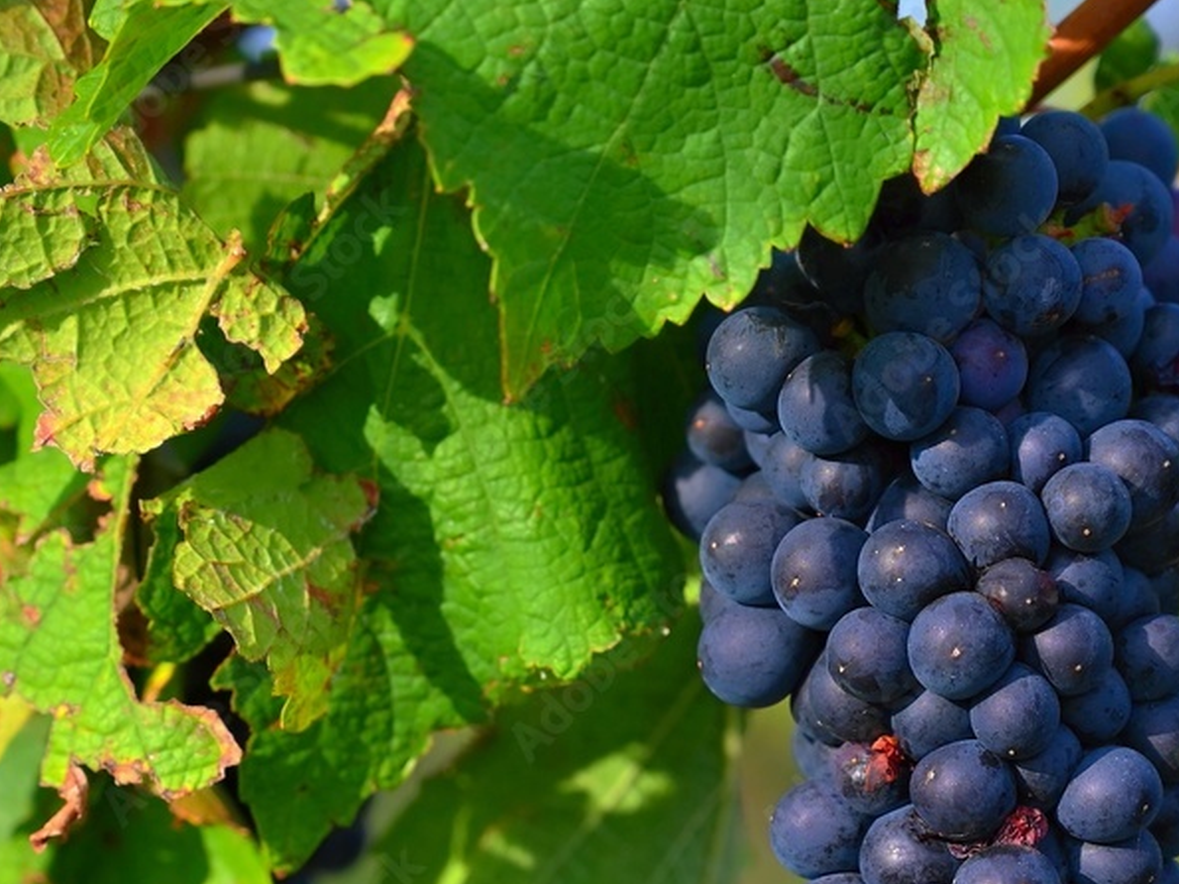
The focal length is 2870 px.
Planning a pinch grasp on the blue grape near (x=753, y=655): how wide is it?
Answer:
14 millimeters.
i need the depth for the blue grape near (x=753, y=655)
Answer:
398 millimeters.
